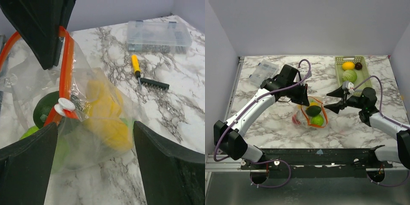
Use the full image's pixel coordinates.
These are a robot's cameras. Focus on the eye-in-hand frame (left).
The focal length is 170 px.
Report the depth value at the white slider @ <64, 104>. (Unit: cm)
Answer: 14.0
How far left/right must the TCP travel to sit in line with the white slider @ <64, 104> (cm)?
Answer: left: 2.5
